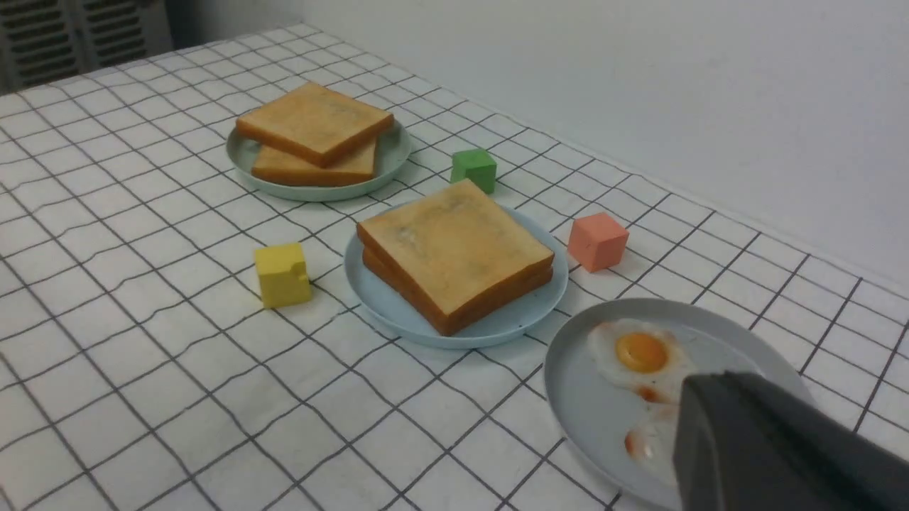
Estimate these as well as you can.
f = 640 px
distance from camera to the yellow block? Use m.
Roughly 0.488 meters

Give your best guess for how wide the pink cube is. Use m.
Roughly 0.054 meters

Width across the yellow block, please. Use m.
Roughly 0.035 meters

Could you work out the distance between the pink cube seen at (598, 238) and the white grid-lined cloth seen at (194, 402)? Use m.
Roughly 0.336 meters

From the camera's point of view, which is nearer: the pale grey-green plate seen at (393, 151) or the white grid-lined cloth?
The white grid-lined cloth

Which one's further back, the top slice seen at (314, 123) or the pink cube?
The top slice

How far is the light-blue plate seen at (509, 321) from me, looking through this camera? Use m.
Roughly 0.508 meters

